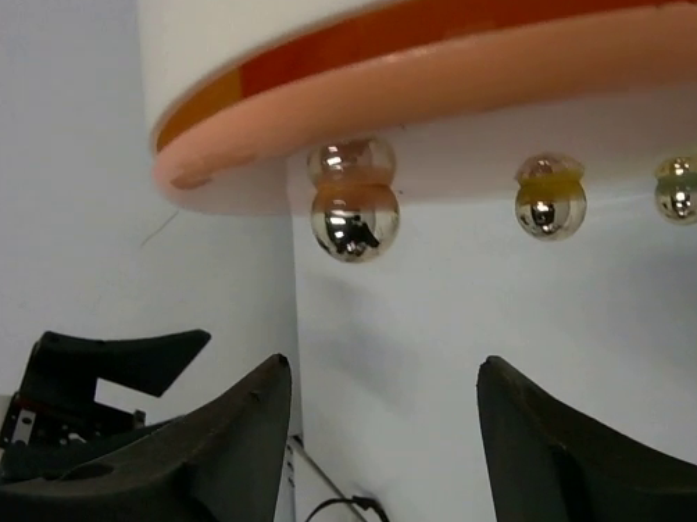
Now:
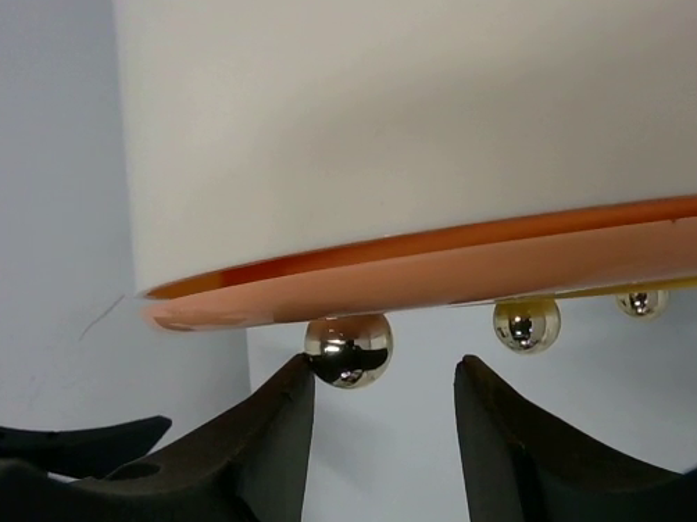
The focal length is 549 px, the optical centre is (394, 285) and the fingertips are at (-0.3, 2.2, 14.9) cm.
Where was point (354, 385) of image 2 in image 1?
[360, 258]
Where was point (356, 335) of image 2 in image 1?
[360, 205]
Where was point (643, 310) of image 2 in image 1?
[685, 212]
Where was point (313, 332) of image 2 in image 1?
[317, 203]
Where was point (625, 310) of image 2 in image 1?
[665, 212]
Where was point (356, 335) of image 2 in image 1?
[360, 205]
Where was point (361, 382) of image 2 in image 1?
[366, 256]
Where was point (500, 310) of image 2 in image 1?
[522, 196]
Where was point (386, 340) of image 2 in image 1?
[392, 218]
